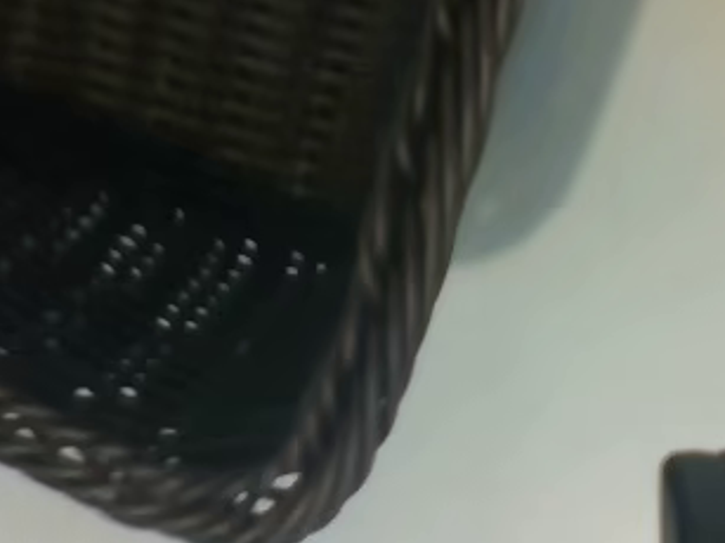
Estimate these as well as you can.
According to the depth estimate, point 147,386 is twenty-eight centimetres from the camera.
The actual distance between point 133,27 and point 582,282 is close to fourteen centimetres.
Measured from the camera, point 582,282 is thirty centimetres away.
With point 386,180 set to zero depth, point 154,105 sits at ten centimetres.
